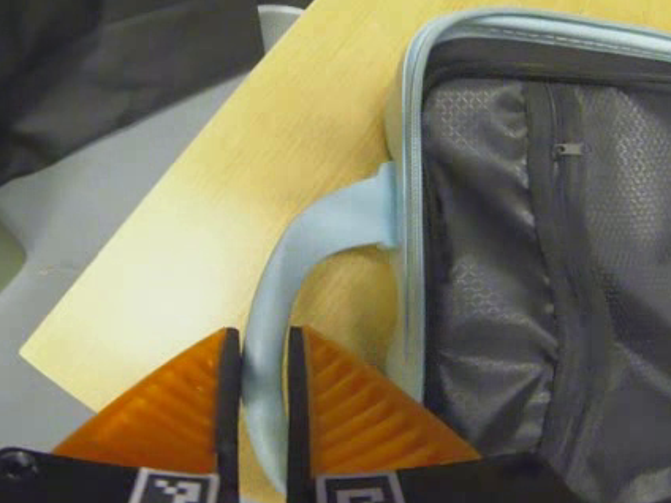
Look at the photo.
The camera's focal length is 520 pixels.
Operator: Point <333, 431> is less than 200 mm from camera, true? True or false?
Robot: true
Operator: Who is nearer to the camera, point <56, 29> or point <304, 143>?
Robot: point <304, 143>
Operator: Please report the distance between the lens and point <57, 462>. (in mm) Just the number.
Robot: 72
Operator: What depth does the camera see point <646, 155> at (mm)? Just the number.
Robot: 227
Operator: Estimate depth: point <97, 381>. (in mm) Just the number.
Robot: 194
